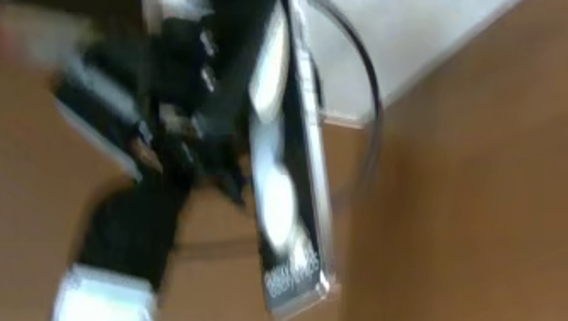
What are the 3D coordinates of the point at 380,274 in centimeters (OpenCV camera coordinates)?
(14.6, 17.1, 80.7)

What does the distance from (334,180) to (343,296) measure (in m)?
0.207

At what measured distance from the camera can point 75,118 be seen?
0.377m

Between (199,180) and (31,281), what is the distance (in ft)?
2.025

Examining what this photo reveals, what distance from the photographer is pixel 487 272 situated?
526mm

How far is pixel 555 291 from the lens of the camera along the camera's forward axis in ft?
1.380

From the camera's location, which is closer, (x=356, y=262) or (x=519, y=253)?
(x=519, y=253)

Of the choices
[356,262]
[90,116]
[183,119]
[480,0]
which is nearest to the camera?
[183,119]

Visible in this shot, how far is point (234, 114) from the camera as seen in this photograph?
0.961ft

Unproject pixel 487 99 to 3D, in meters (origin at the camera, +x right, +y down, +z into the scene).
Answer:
(0.225, -0.068, 0.592)

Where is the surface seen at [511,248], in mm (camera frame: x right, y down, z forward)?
(215, 83, 494)

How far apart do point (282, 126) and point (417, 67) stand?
1.865ft

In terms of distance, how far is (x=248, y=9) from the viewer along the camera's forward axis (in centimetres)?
27.6

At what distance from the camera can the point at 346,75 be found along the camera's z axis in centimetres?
85.2

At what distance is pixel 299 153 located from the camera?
0.227 meters

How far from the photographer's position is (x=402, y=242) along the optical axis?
749 millimetres

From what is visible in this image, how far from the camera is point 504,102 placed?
55.5cm

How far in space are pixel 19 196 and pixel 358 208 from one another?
542 millimetres

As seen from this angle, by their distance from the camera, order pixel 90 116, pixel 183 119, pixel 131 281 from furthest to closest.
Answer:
pixel 90 116
pixel 131 281
pixel 183 119

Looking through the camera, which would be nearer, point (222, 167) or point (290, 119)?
point (290, 119)

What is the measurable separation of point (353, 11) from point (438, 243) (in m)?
0.294

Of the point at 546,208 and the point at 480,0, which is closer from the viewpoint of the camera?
the point at 546,208

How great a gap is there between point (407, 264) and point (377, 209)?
16.7 centimetres
